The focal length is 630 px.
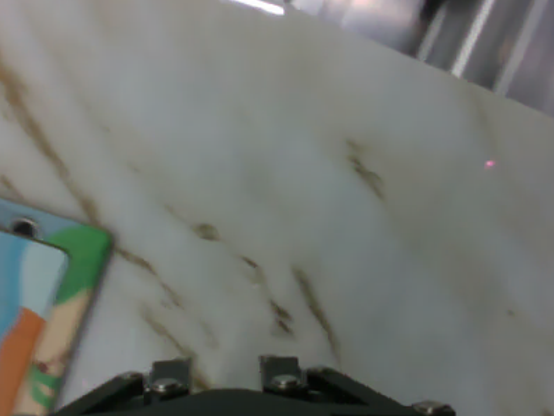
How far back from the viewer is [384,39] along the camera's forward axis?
280 mm

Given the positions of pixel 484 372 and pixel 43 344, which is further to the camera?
pixel 484 372

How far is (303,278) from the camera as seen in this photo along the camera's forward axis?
0.922 feet

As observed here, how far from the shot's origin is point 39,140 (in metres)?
0.266

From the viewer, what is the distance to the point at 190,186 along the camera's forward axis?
0.897 feet

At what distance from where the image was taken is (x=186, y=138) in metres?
0.272

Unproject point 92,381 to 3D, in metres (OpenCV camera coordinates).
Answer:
(-0.081, 0.076, 0.275)

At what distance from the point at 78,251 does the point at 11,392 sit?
0.067 meters

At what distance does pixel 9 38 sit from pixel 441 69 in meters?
0.188

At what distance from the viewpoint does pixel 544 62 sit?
0.942 feet

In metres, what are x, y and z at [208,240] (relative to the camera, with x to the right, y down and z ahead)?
(-0.030, 0.014, 0.276)

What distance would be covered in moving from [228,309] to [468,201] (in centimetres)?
11.6

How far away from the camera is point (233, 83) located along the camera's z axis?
0.272 meters

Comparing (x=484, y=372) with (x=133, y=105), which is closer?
(x=133, y=105)

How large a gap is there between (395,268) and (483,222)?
0.144 ft

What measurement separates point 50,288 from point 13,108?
7.9 cm

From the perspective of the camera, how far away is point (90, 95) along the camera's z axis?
10.49 inches

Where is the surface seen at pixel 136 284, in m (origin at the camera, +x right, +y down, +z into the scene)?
(-0.062, 0.033, 0.274)

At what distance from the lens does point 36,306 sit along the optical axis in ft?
0.872

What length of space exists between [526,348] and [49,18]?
25.4cm
